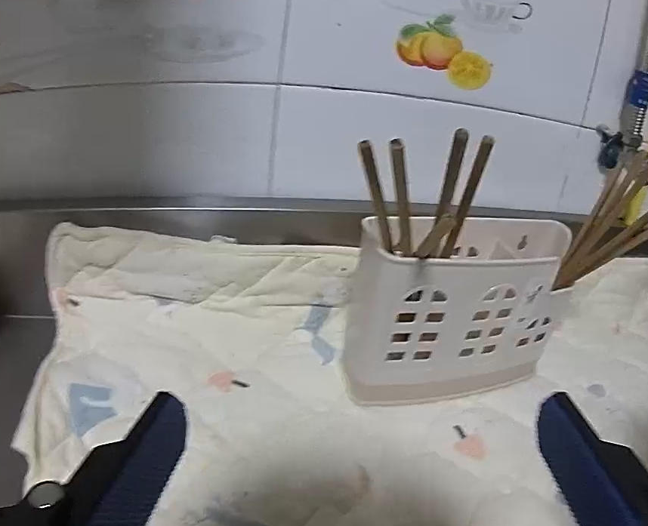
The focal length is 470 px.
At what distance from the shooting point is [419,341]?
0.350m

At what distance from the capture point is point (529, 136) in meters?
0.446

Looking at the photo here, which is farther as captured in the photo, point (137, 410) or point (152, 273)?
point (152, 273)

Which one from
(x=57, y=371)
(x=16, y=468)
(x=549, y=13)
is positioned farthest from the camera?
(x=549, y=13)

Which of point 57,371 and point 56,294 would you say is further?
point 56,294

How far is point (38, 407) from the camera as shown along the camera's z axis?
0.957 ft

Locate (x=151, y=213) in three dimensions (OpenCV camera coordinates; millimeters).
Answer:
(-155, -44, 395)

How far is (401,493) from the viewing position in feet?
0.979

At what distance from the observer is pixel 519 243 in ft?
1.307

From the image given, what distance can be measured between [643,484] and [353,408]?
315 mm

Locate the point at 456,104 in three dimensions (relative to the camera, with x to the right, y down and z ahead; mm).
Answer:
(126, -154, 418)

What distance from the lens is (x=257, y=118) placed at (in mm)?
398

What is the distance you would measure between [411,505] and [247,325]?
22.2cm

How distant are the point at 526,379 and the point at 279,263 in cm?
26.1

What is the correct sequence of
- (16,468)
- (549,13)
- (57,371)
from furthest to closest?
(549,13) > (57,371) > (16,468)

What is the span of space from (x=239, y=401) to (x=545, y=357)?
314mm

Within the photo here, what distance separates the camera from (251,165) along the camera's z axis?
0.421m

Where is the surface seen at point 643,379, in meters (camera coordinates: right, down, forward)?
(0.350, 0.129, 0.415)

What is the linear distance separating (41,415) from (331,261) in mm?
287

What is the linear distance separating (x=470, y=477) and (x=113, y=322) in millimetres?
330

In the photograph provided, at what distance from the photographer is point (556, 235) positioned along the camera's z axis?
0.396m

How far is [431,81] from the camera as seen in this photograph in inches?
15.88
